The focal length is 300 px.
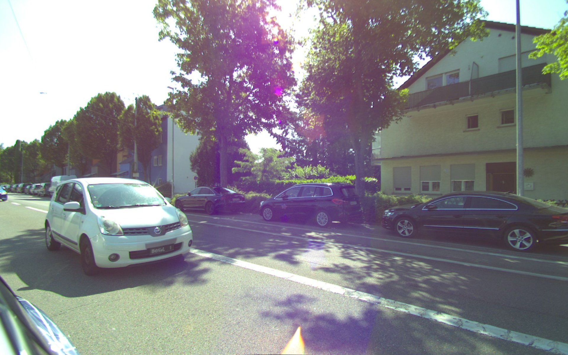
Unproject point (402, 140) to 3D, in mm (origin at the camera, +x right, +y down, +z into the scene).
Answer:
(8164, -2330, 19540)

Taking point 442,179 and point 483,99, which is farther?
point 442,179

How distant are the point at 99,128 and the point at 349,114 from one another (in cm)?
3577

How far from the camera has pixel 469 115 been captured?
660 inches

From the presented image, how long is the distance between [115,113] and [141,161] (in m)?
10.9

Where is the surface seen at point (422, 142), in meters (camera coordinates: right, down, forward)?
(8.97, -2.10, 18.59)

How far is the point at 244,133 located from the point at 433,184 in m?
12.2

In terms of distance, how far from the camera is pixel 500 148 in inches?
610

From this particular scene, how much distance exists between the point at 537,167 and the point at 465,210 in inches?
394

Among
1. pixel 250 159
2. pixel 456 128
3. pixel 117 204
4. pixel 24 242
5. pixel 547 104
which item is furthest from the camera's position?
pixel 250 159

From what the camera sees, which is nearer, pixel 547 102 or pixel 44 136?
pixel 547 102

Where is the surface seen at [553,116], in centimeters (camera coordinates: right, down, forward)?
(1298, -276, 1397)

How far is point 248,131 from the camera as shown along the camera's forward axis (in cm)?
2108

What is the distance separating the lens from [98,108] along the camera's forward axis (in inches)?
1520

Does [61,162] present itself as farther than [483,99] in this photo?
Yes

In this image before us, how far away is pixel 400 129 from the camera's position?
64.8 feet

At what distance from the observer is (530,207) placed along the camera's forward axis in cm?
707

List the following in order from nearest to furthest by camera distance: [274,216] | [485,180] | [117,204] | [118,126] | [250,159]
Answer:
[117,204] < [274,216] < [485,180] < [250,159] < [118,126]

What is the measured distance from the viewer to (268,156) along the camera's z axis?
2144cm

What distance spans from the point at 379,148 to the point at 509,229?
14896 mm

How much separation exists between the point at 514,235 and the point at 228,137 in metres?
16.1

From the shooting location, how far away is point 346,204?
1061cm

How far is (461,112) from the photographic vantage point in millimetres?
16956
